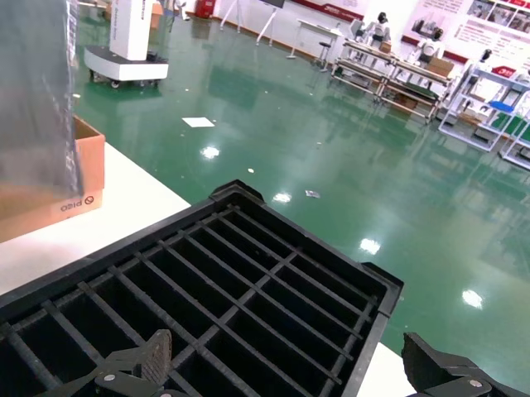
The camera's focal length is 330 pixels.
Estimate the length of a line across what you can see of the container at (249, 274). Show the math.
Physical span ≈ 47.8 cm
Edges: (17, 288), (402, 288)
Span in pixels = 402 - 17 = 385 px
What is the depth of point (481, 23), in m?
5.148
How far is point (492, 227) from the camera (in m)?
2.987
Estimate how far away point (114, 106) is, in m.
2.703
